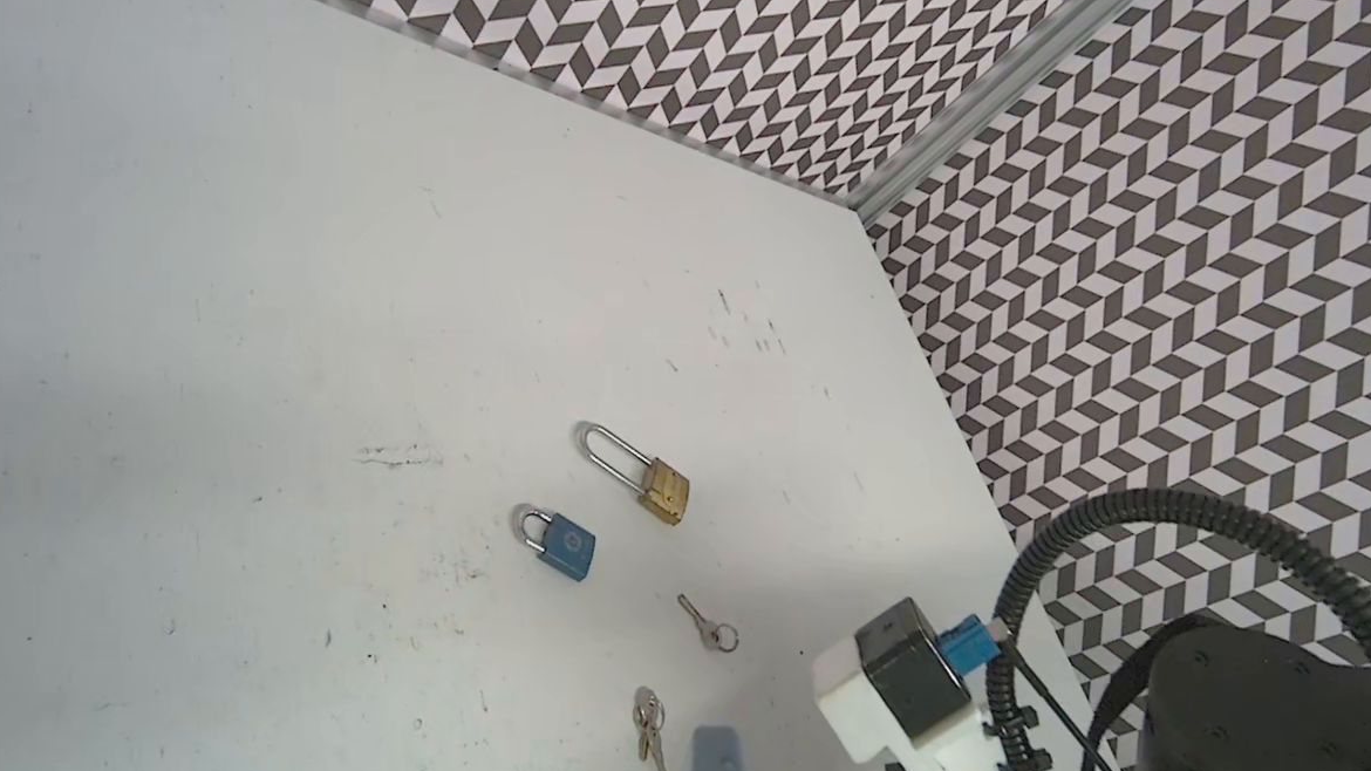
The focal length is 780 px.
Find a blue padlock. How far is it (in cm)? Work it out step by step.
Location: (565, 545)
Edge pixels: (512, 513), (590, 561)
Span in the image = √((590 − 512)² + (561 − 513)²) = 92 px
Physical span ≈ 4.5 cm
Distance = focal length × physical span ÷ span in the image = 780 × 4.5 ÷ 92 = 38.2 cm
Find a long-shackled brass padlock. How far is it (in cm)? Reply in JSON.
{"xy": [659, 489], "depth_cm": 44.4}
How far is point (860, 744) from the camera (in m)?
0.27
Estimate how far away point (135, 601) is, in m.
0.27
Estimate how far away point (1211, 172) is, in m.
0.70
